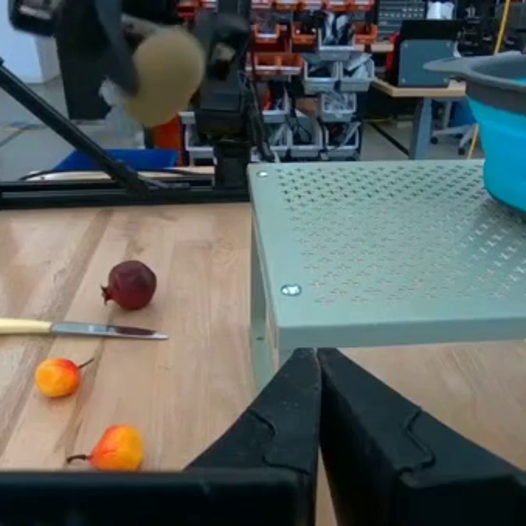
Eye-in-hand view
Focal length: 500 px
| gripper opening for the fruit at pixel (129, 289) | 4 centimetres |
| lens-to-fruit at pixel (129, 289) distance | 48 centimetres |
